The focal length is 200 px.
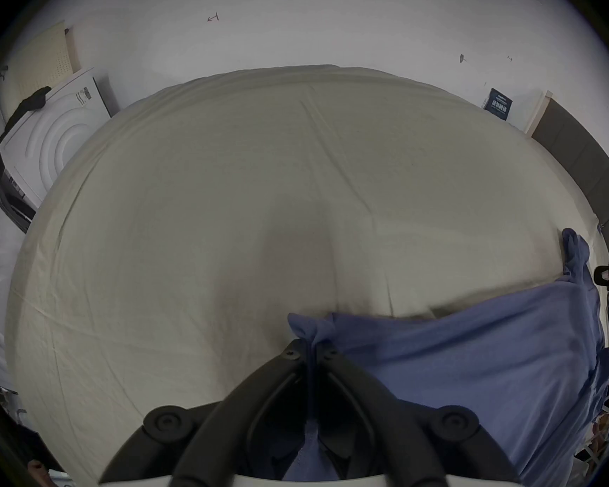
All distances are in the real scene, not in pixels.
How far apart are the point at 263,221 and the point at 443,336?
151mm

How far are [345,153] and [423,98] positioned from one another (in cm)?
38.4

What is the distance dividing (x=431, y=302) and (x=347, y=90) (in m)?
0.40

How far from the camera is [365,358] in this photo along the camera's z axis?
101mm

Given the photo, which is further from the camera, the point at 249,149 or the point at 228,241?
the point at 249,149

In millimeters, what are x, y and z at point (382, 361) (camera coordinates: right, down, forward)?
(47, 70, 100)

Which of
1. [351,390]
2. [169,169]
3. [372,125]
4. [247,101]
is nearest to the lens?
[351,390]

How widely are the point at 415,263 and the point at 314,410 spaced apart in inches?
4.49

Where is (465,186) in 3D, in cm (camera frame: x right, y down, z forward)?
(18.2, -6.8, 17.3)

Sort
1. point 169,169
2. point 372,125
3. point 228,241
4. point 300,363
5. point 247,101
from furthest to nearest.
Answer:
point 247,101 > point 372,125 > point 169,169 > point 228,241 > point 300,363

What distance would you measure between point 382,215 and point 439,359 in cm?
11.3

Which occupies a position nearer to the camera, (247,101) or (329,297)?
(329,297)

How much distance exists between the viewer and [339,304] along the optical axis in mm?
115

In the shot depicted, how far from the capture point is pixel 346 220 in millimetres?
146

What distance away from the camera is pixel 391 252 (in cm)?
13.2

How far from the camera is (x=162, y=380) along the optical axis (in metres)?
0.09

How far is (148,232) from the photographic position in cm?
14.7

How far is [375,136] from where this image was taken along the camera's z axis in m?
0.21

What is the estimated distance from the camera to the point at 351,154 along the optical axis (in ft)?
0.62

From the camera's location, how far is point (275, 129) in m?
0.22

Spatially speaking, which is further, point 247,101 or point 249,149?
point 247,101

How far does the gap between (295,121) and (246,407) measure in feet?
0.92

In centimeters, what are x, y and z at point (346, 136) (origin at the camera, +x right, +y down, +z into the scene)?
(4.8, -12.5, 21.0)
